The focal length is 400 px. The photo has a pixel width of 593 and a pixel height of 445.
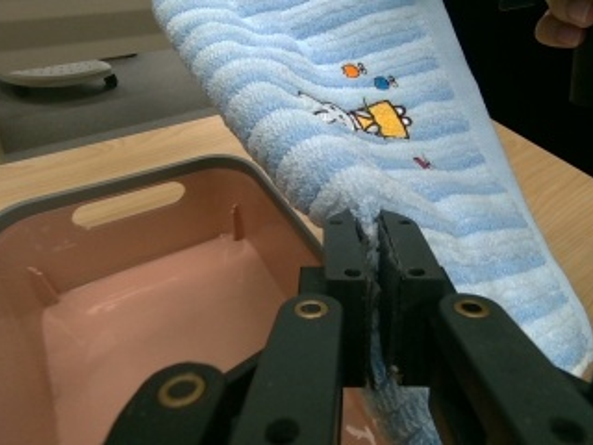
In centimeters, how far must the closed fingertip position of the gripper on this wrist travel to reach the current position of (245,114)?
6.5

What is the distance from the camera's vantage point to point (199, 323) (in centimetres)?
31.7

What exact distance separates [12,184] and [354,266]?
1.537 feet

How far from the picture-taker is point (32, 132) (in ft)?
5.000

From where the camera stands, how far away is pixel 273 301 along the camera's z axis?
334 millimetres

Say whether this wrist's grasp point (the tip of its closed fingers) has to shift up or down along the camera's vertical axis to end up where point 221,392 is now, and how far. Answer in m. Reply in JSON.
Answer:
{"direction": "down", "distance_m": 0.017}

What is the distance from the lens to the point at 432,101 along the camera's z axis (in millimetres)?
181

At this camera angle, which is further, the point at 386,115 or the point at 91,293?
the point at 91,293

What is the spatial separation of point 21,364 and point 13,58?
1.251m

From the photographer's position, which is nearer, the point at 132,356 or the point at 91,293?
the point at 132,356

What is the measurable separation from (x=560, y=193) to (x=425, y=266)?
1.584 feet

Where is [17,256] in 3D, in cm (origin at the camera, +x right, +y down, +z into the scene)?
(-19.3, 2.4, 29.0)

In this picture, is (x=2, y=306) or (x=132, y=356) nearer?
(x=2, y=306)

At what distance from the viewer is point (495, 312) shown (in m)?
0.066

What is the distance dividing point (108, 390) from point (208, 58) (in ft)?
0.767

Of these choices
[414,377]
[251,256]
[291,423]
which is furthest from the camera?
[251,256]

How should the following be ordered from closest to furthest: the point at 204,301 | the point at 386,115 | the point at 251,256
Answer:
the point at 386,115 < the point at 204,301 < the point at 251,256

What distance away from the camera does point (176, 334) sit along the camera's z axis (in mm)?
310

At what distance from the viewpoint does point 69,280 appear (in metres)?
0.329

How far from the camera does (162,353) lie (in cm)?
29.9

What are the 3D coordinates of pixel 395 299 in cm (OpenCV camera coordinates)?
(2.0, 1.5, 8.0)

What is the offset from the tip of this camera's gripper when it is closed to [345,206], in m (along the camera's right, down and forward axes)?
(-0.004, -0.011, 0.006)

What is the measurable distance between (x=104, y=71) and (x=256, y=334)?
1773mm

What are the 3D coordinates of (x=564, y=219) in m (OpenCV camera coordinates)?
(0.300, -0.003, 0.428)

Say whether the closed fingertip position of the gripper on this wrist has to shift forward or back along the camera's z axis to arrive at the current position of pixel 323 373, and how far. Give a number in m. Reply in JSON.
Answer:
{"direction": "back", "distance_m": 0.056}

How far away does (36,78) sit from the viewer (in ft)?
5.370

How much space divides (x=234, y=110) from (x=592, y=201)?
0.487m
